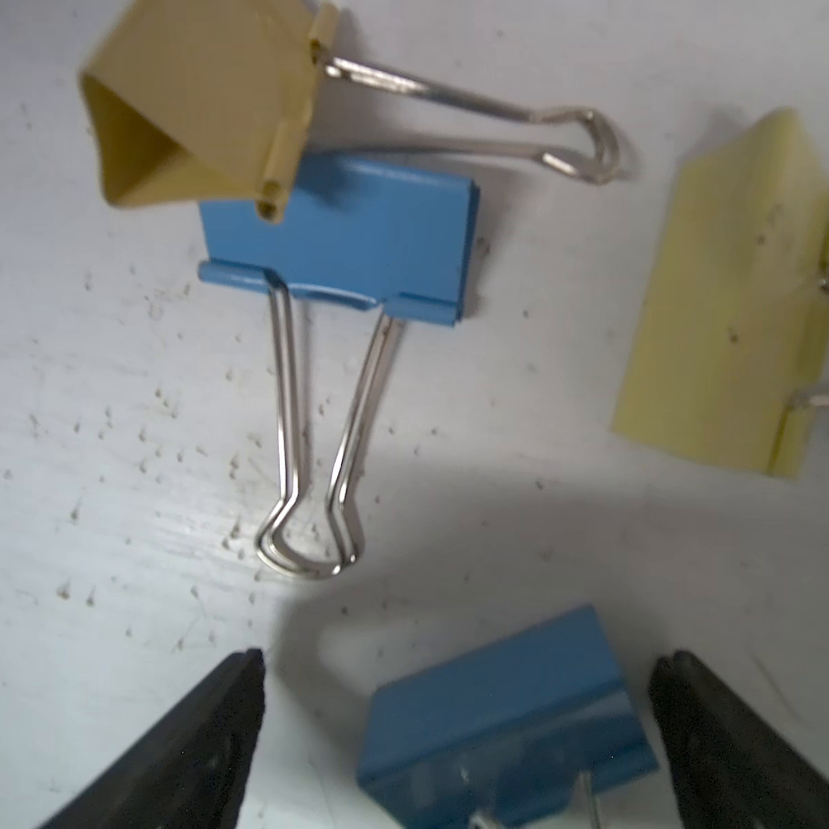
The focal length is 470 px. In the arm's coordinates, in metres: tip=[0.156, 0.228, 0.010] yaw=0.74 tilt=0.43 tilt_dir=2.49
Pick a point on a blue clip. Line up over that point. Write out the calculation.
Blue clip: at (372, 237)
Where the gripper would land: (457, 675)
Error right in the picture ≈ -0.015 m
Error up in the picture ≈ 0.080 m
Picture right, in the arm's axes = (cos(yaw), sin(yaw)) = (cos(0.74), sin(0.74)) = (0.738, 0.674)
Picture up, in the arm's axes = (-sin(yaw), cos(yaw)) = (-0.674, 0.738)
Move = error right × picture right + error up × picture up = -0.015 × (0.738, 0.674) + 0.080 × (-0.674, 0.738) = (-0.065, 0.049) m
New position = tip + move = (0.156, 0.228) + (-0.065, 0.049) = (0.091, 0.277) m
Length of the move = √((-0.065)² + 0.049²) = 0.081 m
Already lined up (within 0.02 m)? 0.081 ≥ 0.02, so no
